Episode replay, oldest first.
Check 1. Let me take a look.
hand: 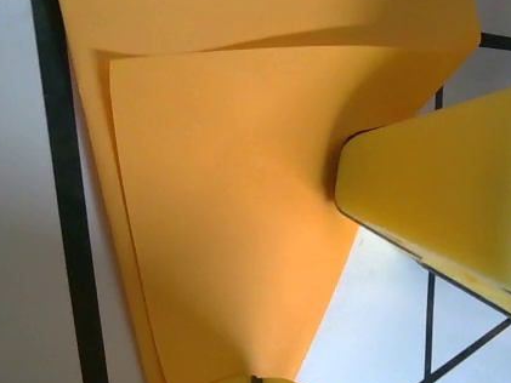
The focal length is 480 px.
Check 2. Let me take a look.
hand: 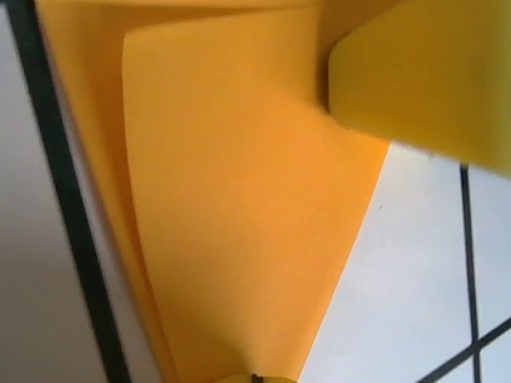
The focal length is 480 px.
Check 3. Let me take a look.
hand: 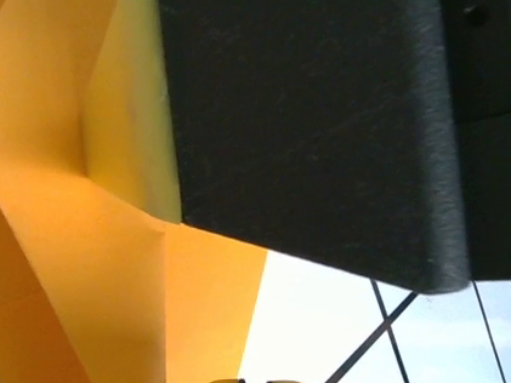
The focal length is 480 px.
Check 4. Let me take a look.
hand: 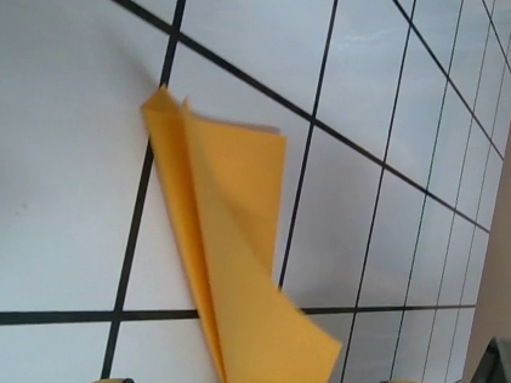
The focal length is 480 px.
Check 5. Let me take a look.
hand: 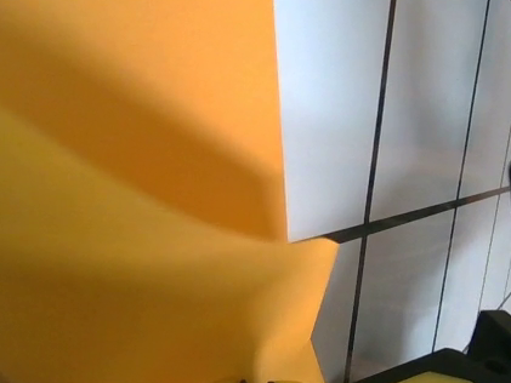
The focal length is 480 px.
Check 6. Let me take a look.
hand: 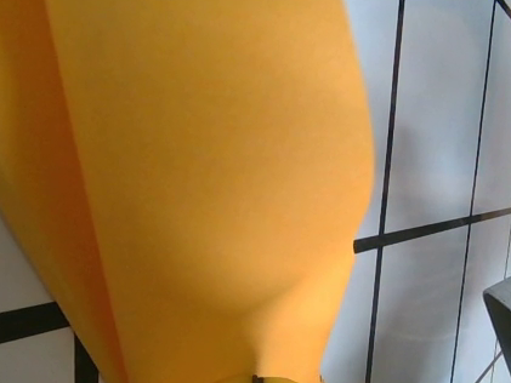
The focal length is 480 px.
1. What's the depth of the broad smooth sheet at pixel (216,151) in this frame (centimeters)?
8.2 cm.
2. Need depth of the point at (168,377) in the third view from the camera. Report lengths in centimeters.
12.0 cm.
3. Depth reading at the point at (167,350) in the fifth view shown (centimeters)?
7.5 cm.
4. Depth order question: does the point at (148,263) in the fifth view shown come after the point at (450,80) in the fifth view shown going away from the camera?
No.
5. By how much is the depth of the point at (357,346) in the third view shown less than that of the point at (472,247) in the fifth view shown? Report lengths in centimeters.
8.3 cm.
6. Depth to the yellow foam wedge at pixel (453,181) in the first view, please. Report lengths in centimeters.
8.1 cm.
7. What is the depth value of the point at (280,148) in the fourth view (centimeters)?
22.9 cm.
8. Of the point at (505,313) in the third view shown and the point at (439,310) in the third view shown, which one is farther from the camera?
The point at (505,313) in the third view shown.
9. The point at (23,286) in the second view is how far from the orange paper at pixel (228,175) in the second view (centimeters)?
3.8 cm.
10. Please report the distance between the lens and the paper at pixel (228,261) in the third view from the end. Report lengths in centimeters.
18.7 cm.
